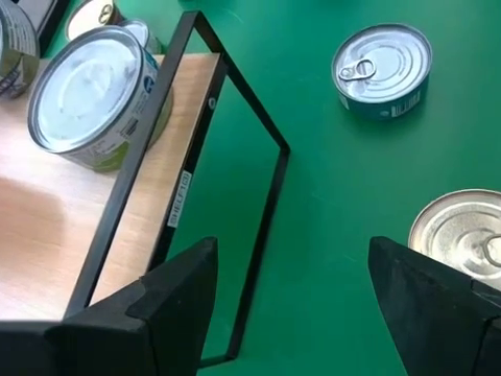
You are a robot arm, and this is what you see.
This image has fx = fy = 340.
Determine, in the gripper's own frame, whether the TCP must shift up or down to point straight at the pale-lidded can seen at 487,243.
down

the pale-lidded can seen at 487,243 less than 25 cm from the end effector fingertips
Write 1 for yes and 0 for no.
1

